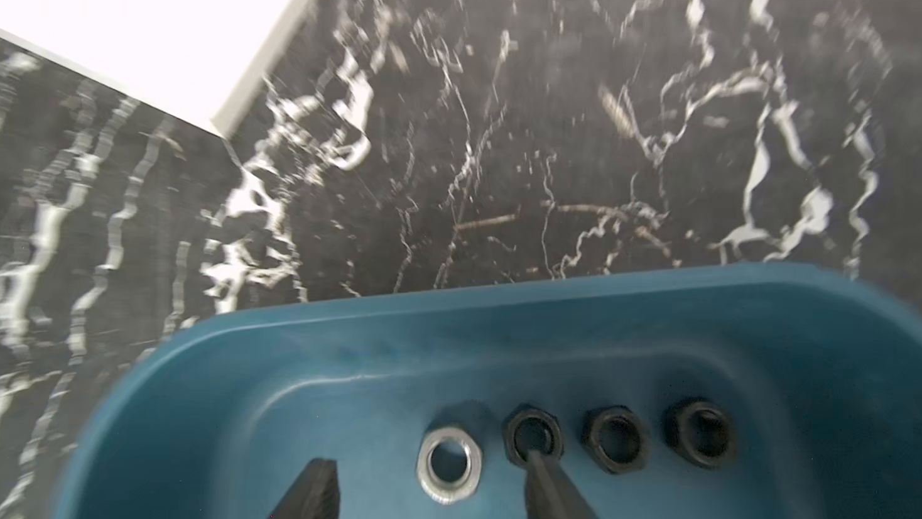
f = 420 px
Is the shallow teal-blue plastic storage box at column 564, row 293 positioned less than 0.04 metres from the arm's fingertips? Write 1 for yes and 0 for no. 0
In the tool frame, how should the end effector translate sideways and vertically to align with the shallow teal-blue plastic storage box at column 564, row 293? right 0.036 metres / up 0.021 metres
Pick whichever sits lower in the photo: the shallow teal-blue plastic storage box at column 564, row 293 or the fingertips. the fingertips
